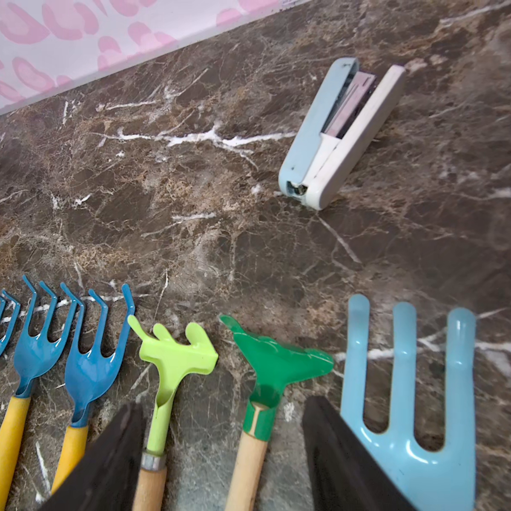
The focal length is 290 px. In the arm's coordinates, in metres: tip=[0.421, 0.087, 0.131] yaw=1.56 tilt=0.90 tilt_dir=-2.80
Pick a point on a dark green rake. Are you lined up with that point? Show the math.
Dark green rake: at (274, 363)
Where the gripper would land if it went straight down: (294, 397)
Offset right in the image ~ -0.010 m
Offset up in the image ~ 0.021 m
Image right, in the arm's axes = (cos(yaw), sin(yaw)) = (cos(1.56), sin(1.56)) = (0.011, 1.000)
Image up, in the arm's axes = (-sin(yaw), cos(yaw)) = (-1.000, 0.011)
Move = offset right * image right + offset up * image up = -0.010 * (0.011, 1.000) + 0.021 * (-1.000, 0.011) = (-0.021, -0.010) m
Goal = tip + move = (0.421, 0.087) + (-0.021, -0.010) = (0.400, 0.077) m
Length of the move = sqrt((-0.021)**2 + (-0.010)**2) = 0.023 m
Lined up (within 0.02 m)? 0.023 >= 0.02, so no
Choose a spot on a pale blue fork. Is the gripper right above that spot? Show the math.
Pale blue fork: at (408, 420)
Where the gripper would land if it went straight down: (294, 397)
Offset right in the image ~ 0.064 m
Offset up in the image ~ -0.008 m
Image right, in the arm's axes = (cos(yaw), sin(yaw)) = (cos(1.56), sin(1.56)) = (0.011, 1.000)
Image up, in the arm's axes = (-sin(yaw), cos(yaw)) = (-1.000, 0.011)
Move = offset right * image right + offset up * image up = 0.064 * (0.011, 1.000) + (-0.008) * (-1.000, 0.011) = (0.009, 0.064) m
Goal = tip + move = (0.421, 0.087) + (0.009, 0.064) = (0.430, 0.151) m
Length of the move = sqrt(0.009**2 + 0.064**2) = 0.065 m
Lined up (within 0.02 m)? 0.065 >= 0.02, so no
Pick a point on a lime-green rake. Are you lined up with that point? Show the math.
Lime-green rake: at (173, 353)
Where the gripper would land if it went straight down: (294, 397)
Offset right in the image ~ -0.092 m
Offset up in the image ~ 0.028 m
Image right, in the arm's axes = (cos(yaw), sin(yaw)) = (cos(1.56), sin(1.56)) = (0.011, 1.000)
Image up, in the arm's axes = (-sin(yaw), cos(yaw)) = (-1.000, 0.011)
Move = offset right * image right + offset up * image up = -0.092 * (0.011, 1.000) + 0.028 * (-1.000, 0.011) = (-0.029, -0.092) m
Goal = tip + move = (0.421, 0.087) + (-0.029, -0.092) = (0.392, -0.005) m
Length of the move = sqrt((-0.029)**2 + (-0.092)**2) = 0.096 m
Lined up (within 0.02 m)? 0.096 >= 0.02, so no
